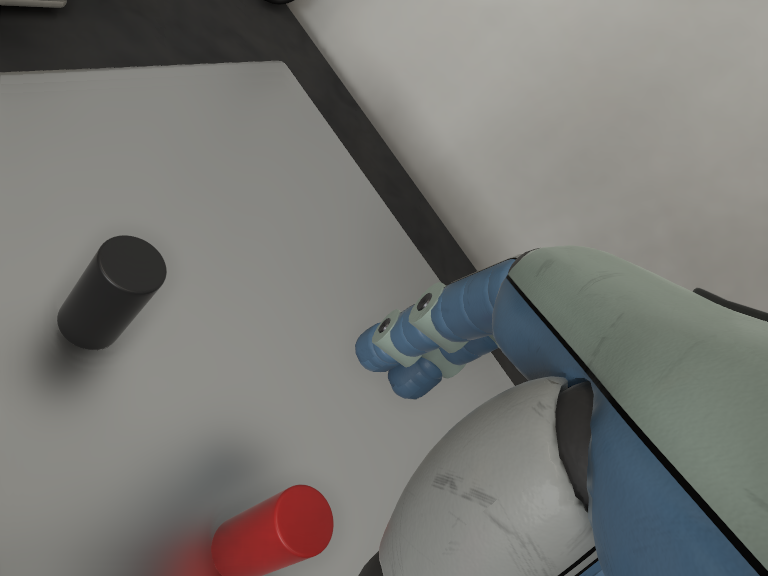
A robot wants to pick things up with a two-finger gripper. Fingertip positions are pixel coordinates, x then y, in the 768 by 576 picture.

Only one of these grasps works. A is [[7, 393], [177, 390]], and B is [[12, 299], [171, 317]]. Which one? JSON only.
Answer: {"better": "B", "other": "misses"}

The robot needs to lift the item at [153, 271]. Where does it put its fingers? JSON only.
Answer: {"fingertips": [[33, 271], [159, 347]]}

